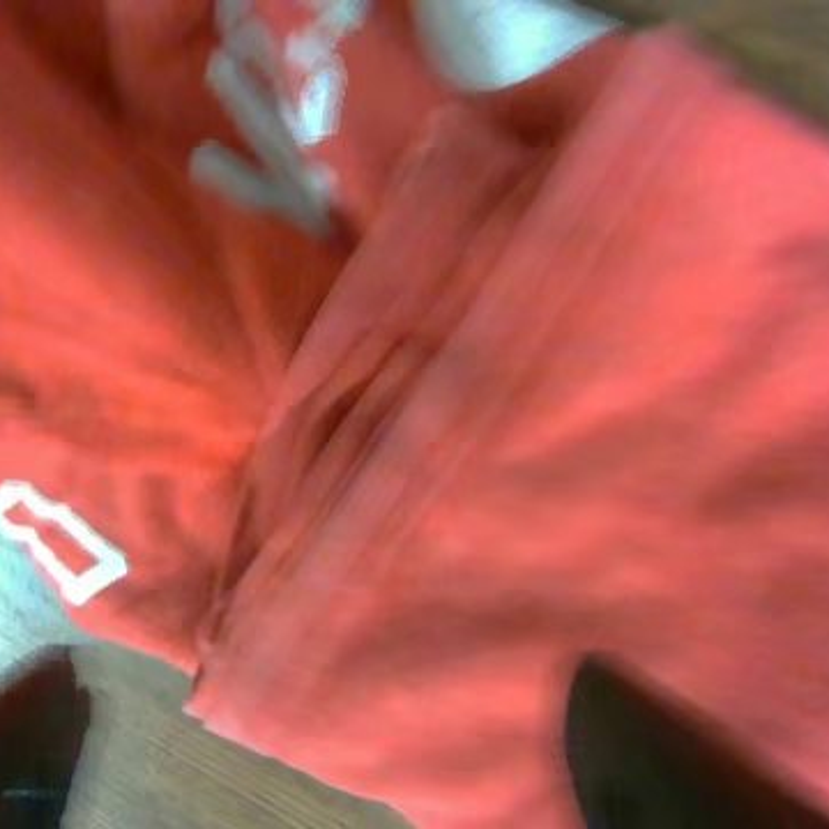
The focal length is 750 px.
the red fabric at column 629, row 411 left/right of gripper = right
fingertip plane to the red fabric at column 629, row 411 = 2 in
